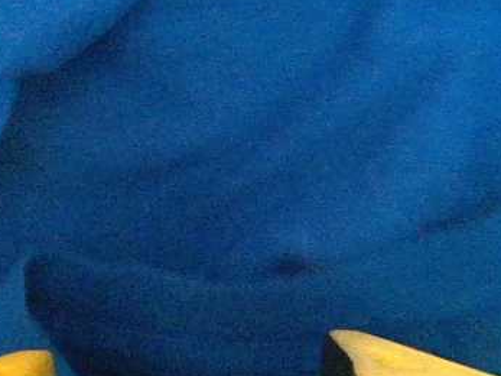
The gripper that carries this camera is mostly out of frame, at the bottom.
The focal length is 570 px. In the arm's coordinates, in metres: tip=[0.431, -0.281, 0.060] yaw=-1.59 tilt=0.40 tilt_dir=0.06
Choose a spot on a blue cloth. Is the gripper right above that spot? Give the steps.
Blue cloth: at (39, 109)
Going straight down, the gripper lands at: (190, 322)
Error right in the picture ≈ -0.035 m
Error up in the picture ≈ 0.043 m
Picture right, in the arm's axes = (cos(yaw), sin(yaw)) = (cos(-1.59), sin(-1.59)) = (-0.019, -1.000)
Picture up, in the arm's axes = (-sin(yaw), cos(yaw)) = (1.000, -0.019)
Move = error right · picture right + error up · picture up = -0.035 · (-0.019, -1.000) + 0.043 · (1.000, -0.019) = (0.044, 0.034) m
Goal = tip + move = (0.431, -0.281) + (0.044, 0.034) = (0.475, -0.247) m
Distance to move = √(0.044² + 0.034²) = 0.056 m
Lined up (within 0.02 m)? 0.056 ≥ 0.02, so no
